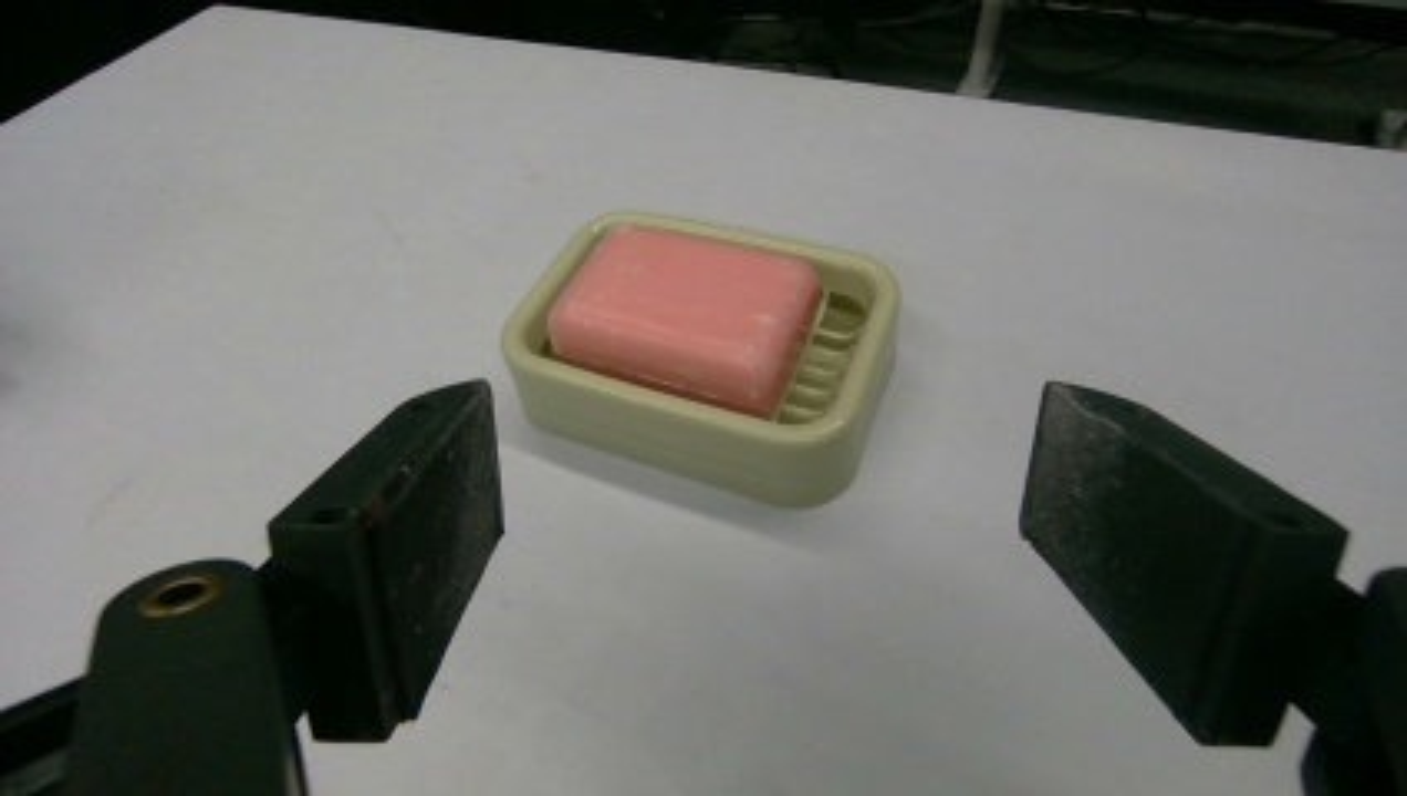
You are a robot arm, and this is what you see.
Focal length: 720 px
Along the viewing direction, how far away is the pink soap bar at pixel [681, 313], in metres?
0.222 metres.
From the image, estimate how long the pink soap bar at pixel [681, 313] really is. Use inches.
3.1 inches.
